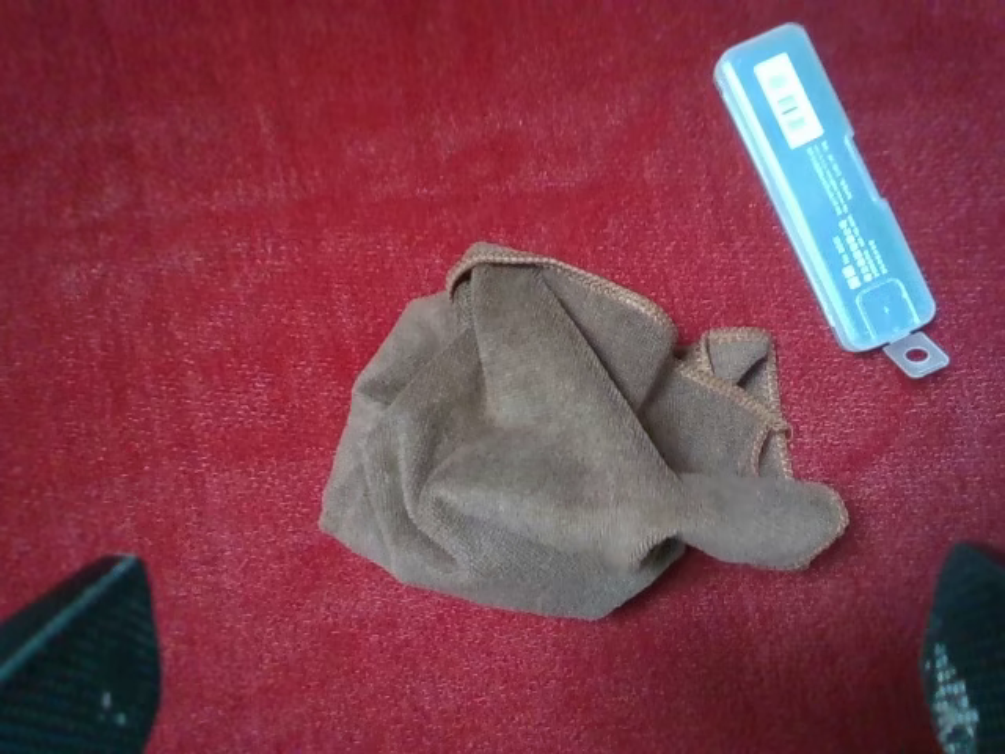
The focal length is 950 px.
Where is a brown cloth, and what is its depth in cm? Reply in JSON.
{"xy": [550, 456], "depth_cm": 29.4}
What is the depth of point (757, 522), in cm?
28.6
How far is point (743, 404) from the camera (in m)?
0.355
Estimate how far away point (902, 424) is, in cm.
37.9
